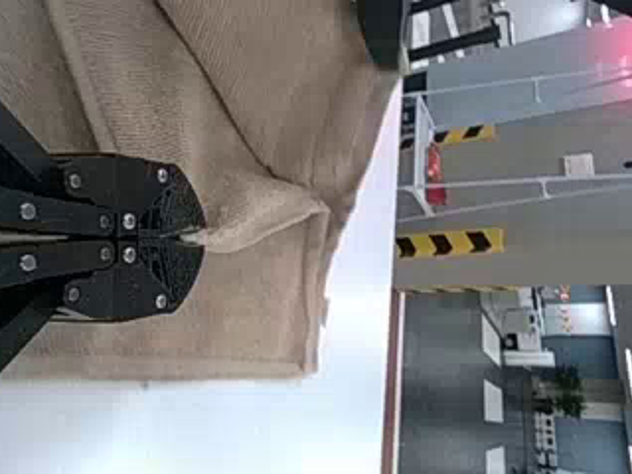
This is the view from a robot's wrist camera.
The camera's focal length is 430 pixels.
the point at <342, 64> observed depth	27.2 cm
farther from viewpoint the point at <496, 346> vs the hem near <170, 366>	the point at <496, 346>
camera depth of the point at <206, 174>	27.2 cm
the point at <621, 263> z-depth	203.4 cm
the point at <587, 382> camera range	1239.7 cm
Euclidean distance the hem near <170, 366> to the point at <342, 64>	20.8 cm
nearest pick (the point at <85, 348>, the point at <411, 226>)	the point at <85, 348>
